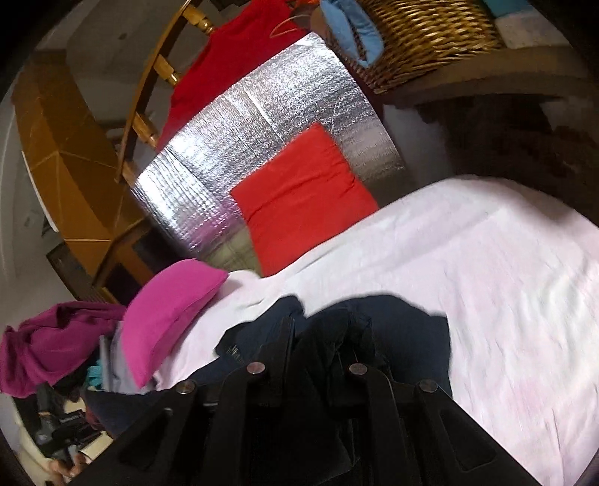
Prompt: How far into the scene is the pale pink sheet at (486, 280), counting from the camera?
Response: 21.6 cm

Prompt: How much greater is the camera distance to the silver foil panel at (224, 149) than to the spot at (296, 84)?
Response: 12.9 cm

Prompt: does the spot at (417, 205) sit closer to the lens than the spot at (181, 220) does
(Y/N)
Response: Y

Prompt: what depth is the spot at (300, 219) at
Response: 64.0 cm

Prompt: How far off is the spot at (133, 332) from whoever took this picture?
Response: 45.9 cm

